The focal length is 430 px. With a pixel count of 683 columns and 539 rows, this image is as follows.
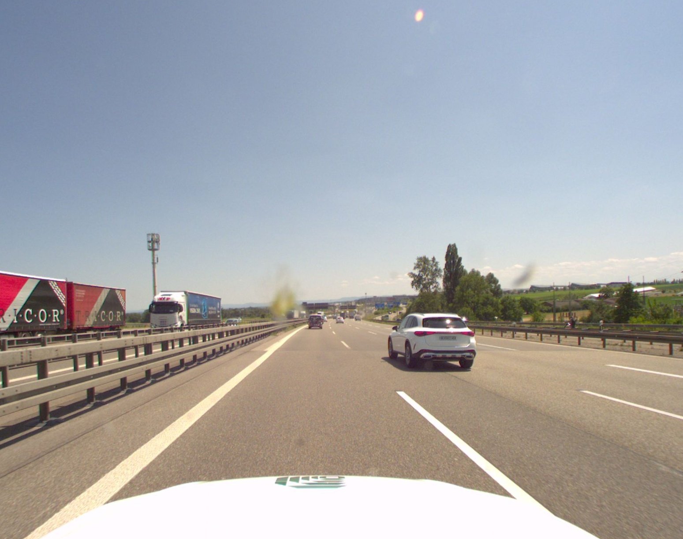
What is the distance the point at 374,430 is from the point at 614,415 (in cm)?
381

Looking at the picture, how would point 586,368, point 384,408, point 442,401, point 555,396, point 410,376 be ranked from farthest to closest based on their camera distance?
point 586,368 > point 410,376 > point 555,396 > point 442,401 > point 384,408

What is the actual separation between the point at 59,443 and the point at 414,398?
18.7ft

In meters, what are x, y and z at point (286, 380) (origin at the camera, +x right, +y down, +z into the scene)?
(-1.34, 2.63, 9.95)

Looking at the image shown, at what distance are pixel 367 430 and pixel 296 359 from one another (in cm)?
949

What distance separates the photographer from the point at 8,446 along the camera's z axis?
4.65 metres

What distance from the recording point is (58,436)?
512cm

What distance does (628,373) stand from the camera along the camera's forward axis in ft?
38.5

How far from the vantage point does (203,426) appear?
18.5 feet

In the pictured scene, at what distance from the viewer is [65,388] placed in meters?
5.63

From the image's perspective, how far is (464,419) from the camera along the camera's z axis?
6.27m

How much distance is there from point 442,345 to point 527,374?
254 centimetres

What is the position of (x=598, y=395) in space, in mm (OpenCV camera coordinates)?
(4830, 2387, 8414)

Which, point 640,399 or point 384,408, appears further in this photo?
point 640,399

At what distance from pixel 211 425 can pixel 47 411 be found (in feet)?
10.1

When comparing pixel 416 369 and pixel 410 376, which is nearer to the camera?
pixel 410 376

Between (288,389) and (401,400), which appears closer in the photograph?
(401,400)

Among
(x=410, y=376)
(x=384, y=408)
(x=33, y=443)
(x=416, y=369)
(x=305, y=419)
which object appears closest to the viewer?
(x=33, y=443)

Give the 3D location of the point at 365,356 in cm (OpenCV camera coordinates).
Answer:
(84, 326, 1593)

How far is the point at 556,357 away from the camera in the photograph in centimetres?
1613

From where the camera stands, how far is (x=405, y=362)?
14.0 meters

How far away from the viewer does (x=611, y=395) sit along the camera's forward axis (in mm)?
8351

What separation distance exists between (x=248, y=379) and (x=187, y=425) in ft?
14.3
